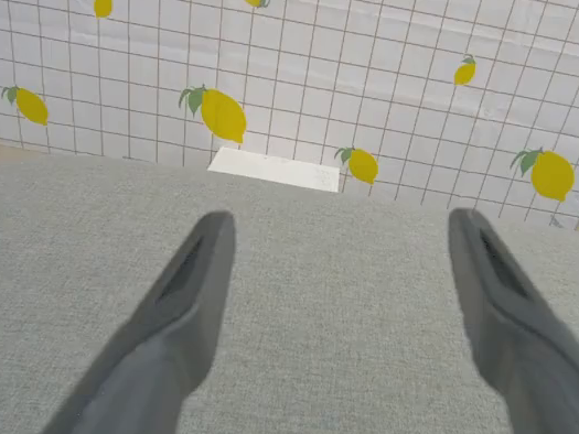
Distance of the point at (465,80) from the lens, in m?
0.881 meters
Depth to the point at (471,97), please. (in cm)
89.4 centimeters
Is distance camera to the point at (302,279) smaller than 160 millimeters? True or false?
false
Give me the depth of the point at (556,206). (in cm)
98.1 centimeters
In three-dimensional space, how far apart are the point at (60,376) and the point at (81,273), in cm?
7.9 centimeters
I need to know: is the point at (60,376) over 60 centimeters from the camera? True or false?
false
